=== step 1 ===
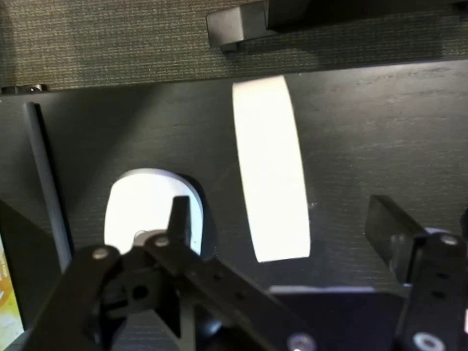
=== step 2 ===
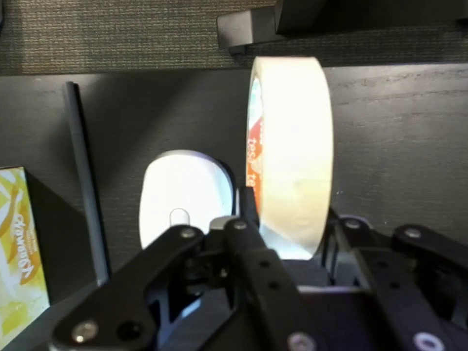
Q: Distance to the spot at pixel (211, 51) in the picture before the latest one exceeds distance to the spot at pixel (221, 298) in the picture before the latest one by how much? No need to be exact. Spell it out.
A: eight hundred thirty millimetres
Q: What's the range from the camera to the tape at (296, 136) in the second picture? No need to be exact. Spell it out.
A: one hundred thirty-nine millimetres
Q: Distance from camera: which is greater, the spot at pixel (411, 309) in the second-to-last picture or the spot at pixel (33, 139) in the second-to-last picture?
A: the spot at pixel (33, 139) in the second-to-last picture
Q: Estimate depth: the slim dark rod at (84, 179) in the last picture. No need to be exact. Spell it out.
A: two hundred fifty-four millimetres
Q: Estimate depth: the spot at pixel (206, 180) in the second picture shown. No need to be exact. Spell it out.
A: two hundred twenty-two millimetres
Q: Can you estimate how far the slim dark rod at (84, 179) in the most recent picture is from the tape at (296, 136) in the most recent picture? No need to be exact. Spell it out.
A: one hundred seventy-six millimetres
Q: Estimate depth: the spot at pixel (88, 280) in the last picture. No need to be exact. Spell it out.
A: two hundred sixty-nine millimetres
